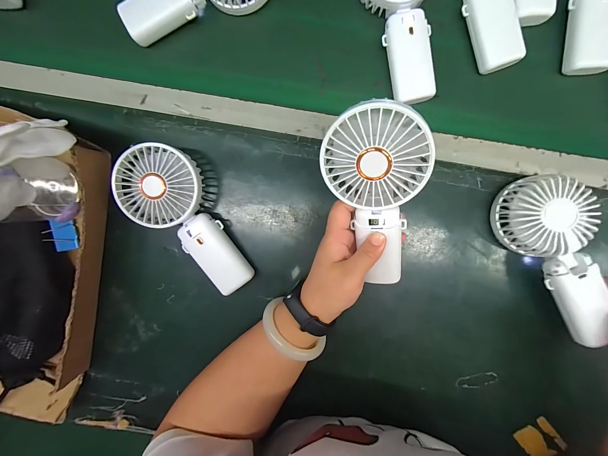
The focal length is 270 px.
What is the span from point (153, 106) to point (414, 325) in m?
0.413

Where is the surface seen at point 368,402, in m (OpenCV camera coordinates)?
(0.080, 0.215, 0.333)

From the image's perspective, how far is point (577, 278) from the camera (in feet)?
0.910

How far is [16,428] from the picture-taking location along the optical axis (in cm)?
114.1

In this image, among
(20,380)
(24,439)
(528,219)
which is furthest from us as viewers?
(24,439)

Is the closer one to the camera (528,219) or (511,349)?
(528,219)

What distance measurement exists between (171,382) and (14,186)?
0.910 feet

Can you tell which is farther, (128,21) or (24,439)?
(24,439)

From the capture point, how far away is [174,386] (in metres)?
0.353

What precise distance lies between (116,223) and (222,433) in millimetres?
267

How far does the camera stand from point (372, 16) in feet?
1.033

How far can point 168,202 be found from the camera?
288 mm

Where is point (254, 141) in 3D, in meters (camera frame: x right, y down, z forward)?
(-0.059, -0.103, 0.322)

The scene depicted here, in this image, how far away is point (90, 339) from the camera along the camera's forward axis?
33.0 cm

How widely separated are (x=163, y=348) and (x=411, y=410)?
31.9 cm

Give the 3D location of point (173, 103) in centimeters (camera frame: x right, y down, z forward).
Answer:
(-15.7, -15.0, 32.6)

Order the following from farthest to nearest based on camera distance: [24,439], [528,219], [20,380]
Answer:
[24,439] → [20,380] → [528,219]

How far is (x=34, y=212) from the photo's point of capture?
0.284 m

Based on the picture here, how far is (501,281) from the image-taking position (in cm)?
32.1

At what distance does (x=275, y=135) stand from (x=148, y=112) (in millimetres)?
154

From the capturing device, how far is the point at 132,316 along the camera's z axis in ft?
1.115

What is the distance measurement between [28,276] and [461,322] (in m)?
0.500
